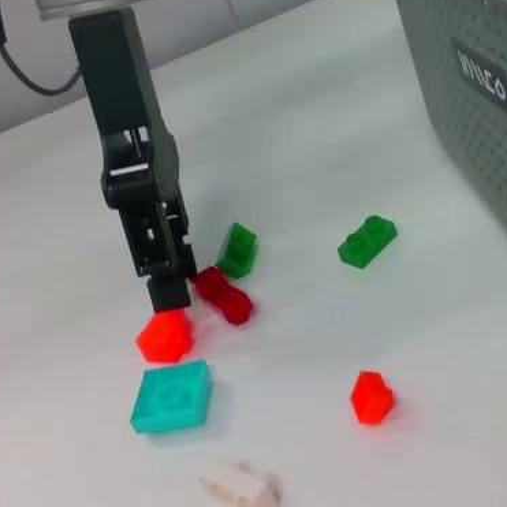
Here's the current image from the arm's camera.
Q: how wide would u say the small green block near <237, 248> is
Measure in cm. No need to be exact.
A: 2 centimeters
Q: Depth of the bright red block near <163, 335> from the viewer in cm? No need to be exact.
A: 42 centimeters
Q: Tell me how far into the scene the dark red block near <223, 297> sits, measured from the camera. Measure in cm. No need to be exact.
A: 43 centimeters
